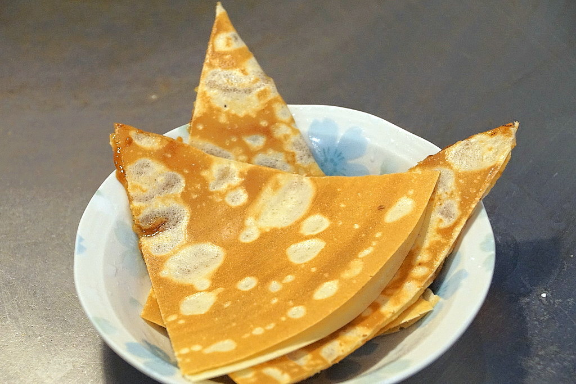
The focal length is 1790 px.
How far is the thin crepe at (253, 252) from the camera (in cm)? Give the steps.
Endpoints: (115, 173), (437, 173)
Actual size: about 13.1 cm
Apparent size = 437 - 115 = 322 px
Depth = focal length * actual size / apparent size = 1790 * 13.1 / 322 = 72.8 cm
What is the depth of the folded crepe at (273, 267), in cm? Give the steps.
Endpoints: (116, 177), (438, 177)
Actual size: about 13.1 cm
Apparent size = 438 - 116 = 322 px
Depth = focal length * actual size / apparent size = 1790 * 13.1 / 322 = 72.8 cm
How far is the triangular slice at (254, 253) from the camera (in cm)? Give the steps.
Endpoints: (116, 176), (438, 176)
Actual size: about 13.1 cm
Apparent size = 438 - 116 = 322 px
Depth = focal length * actual size / apparent size = 1790 * 13.1 / 322 = 72.8 cm
